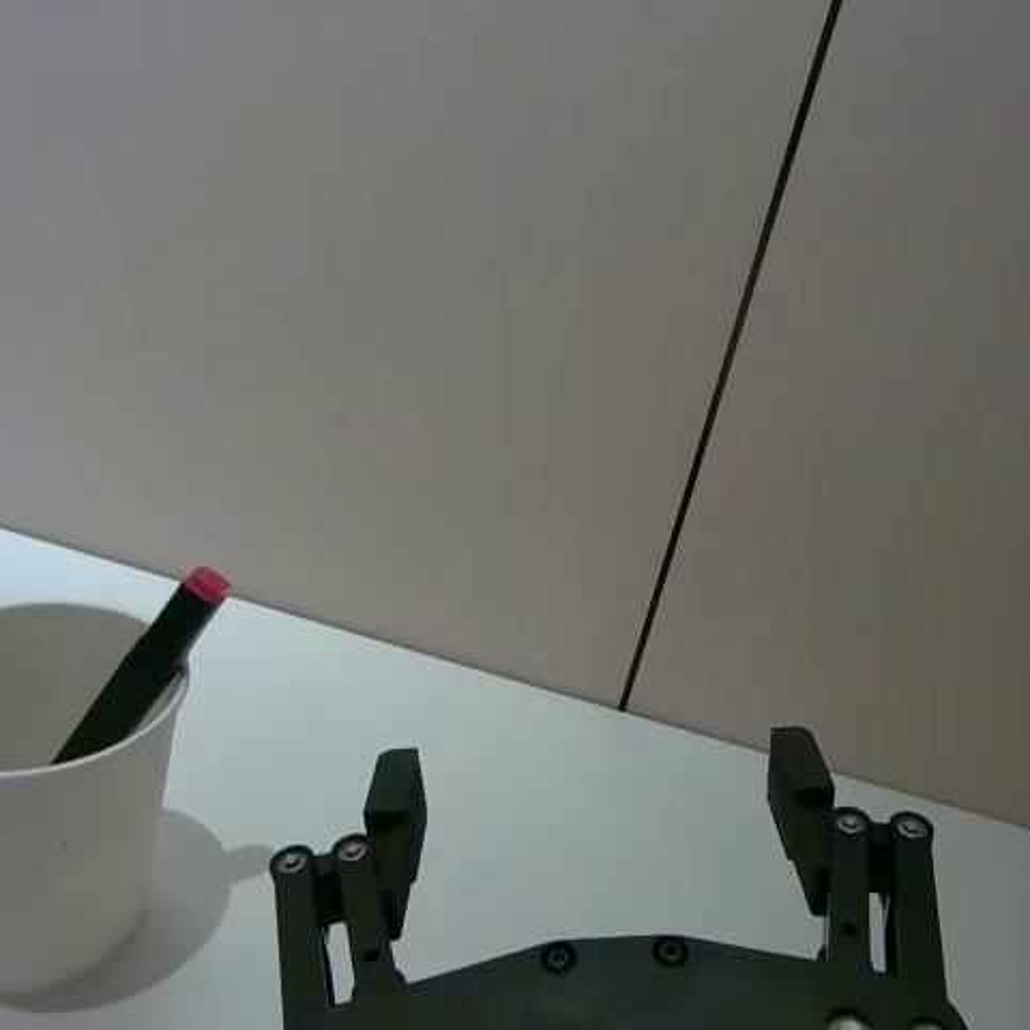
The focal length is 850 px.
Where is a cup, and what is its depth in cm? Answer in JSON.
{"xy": [31, 848], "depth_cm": 24.1}
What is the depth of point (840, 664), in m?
0.441
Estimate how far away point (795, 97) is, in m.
0.342
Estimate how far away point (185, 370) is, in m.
0.455
